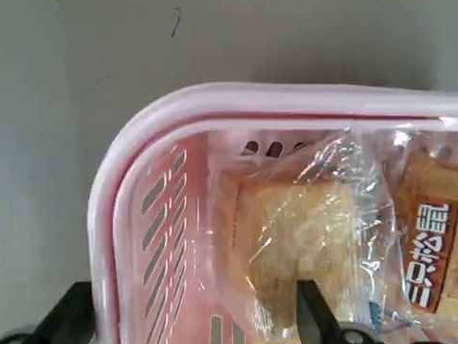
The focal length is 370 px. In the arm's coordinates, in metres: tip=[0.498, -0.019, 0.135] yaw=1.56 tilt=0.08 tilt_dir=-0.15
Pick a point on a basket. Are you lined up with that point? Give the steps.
Basket: pixel (165, 328)
Where the gripper would land: (209, 197)
Error right in the picture: about -0.023 m
Error up in the picture: about -0.058 m
Picture right, in the arm's axes = (cos(yaw), sin(yaw)) = (cos(1.56), sin(1.56)) = (0.011, 1.000)
Picture up, in the arm's axes = (-sin(yaw), cos(yaw)) = (-1.000, 0.011)
Move = error right * picture right + error up * picture up = -0.023 * (0.011, 1.000) + (-0.058) * (-1.000, 0.011) = (0.058, -0.024) m
Goal = tip + move = (0.498, -0.019) + (0.058, -0.024) = (0.556, -0.043) m
Length of the move = sqrt(0.058^2 + (-0.024)^2) = 0.063 m
Lined up (within 0.02 m)? 0.063 >= 0.02, so no
